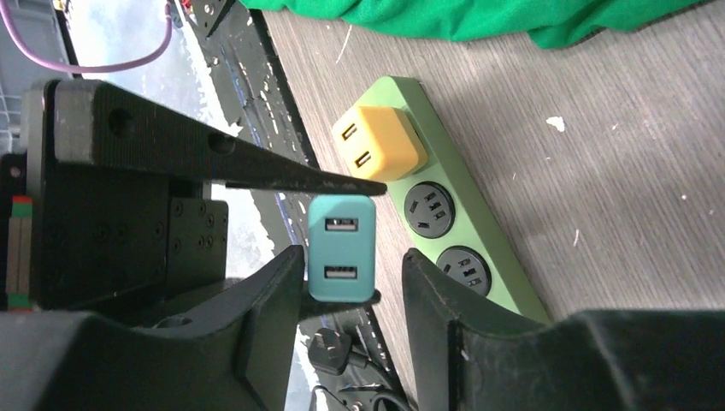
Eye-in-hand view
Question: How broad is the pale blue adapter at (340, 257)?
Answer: 0.025 m

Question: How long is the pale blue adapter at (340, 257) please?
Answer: 0.040 m

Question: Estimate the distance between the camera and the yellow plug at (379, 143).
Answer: 0.196 m

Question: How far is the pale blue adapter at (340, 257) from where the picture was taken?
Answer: 0.139 m

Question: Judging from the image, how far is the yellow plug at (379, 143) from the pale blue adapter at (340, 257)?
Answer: 0.080 m

